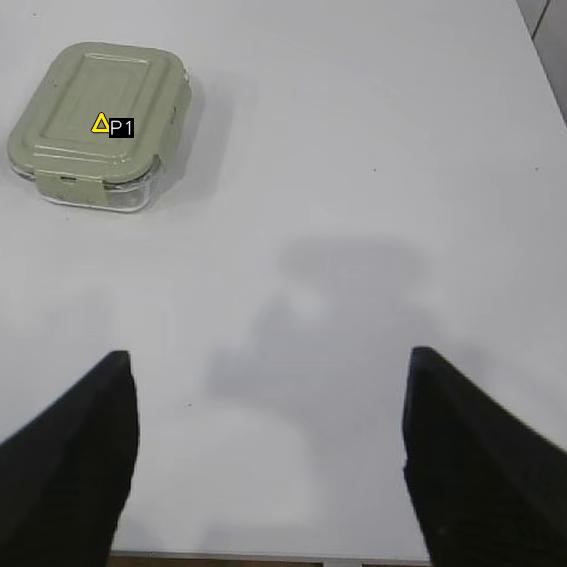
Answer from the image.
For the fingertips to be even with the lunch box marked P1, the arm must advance 31.4 cm.
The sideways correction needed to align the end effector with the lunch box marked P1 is 10.9 cm left.
